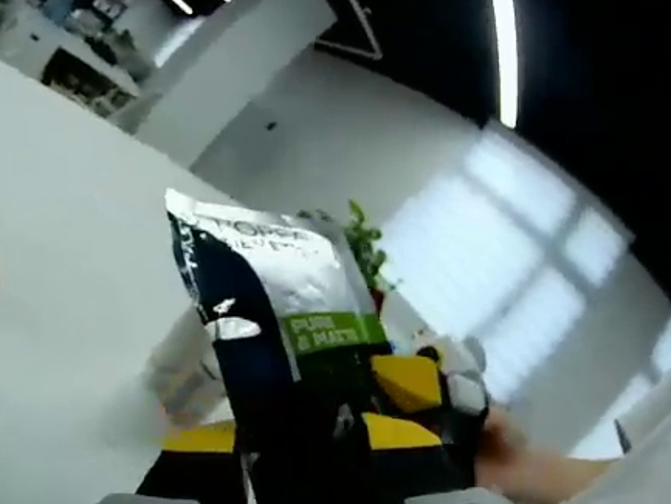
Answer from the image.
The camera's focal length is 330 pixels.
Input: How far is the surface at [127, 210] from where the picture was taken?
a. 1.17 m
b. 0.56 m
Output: b
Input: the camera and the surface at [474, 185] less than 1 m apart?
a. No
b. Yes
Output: a
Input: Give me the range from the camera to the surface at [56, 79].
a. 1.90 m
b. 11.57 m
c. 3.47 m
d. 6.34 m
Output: a
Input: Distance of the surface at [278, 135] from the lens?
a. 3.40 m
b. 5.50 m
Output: a
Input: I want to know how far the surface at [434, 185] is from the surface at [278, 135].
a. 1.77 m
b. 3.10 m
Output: a
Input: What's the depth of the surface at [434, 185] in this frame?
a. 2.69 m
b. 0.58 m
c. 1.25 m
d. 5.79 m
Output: a
